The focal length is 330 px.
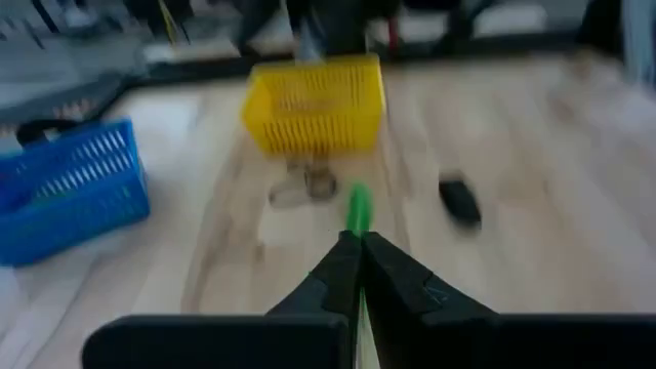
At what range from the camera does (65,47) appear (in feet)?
11.122

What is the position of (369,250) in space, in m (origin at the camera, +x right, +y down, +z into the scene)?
(0.010, 0.017, 0.089)

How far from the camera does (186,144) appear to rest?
1.357ft

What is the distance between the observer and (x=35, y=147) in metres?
0.333

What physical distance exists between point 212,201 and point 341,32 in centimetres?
30.5

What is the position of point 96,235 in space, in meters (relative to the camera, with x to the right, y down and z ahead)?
(-0.223, 0.045, 0.313)

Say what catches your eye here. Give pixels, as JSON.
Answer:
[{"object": "bright green rubber band", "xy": [358, 208]}]

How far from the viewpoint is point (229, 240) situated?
11.59 inches

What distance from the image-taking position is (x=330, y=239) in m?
0.285

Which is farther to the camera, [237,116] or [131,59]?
[131,59]

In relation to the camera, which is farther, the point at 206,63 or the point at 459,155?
the point at 206,63

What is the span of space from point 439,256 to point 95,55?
391.6 cm

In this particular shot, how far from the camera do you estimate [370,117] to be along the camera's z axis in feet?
1.080

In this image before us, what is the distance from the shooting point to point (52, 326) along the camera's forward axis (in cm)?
24.9

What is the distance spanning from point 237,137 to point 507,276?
1.066ft

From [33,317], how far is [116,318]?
6.8cm

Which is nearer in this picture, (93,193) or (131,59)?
(93,193)

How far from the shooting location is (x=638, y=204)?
0.916 ft
